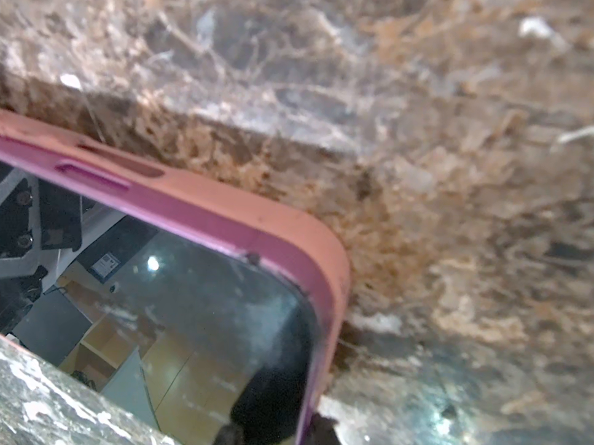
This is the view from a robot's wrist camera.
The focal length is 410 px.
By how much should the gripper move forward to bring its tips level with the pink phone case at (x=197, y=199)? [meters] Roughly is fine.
around 0.01 m

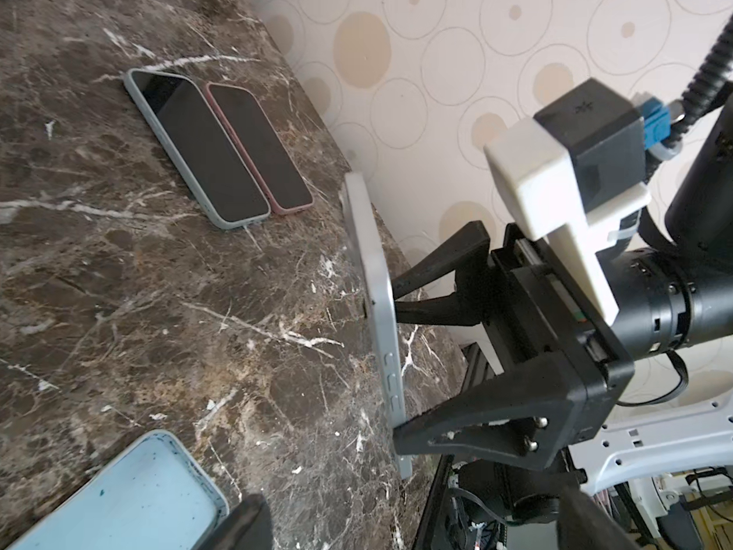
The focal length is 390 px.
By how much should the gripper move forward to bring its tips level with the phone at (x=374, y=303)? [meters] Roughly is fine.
around 0.04 m

